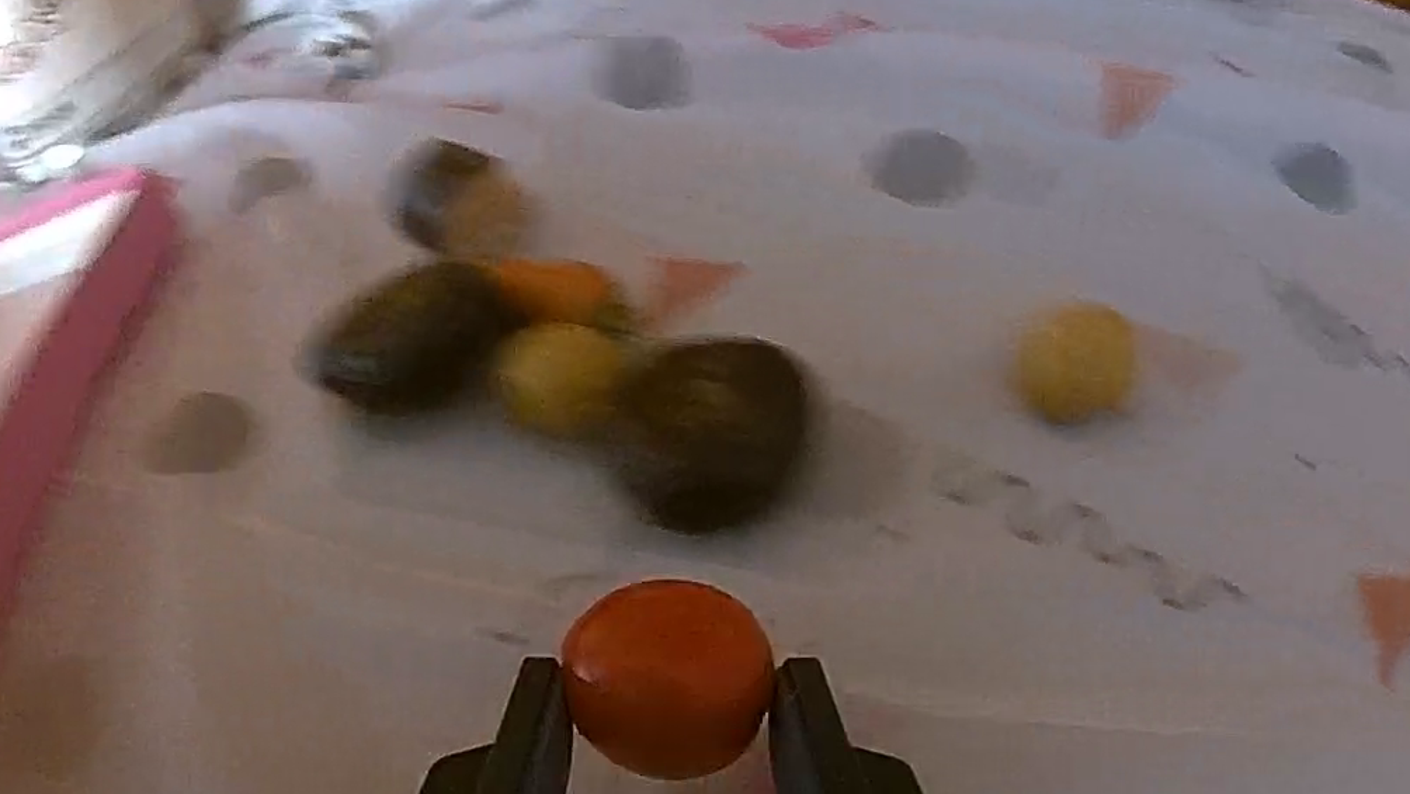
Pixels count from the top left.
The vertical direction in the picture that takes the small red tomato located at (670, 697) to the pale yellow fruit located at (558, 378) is up.
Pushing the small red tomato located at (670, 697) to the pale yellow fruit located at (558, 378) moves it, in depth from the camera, farther
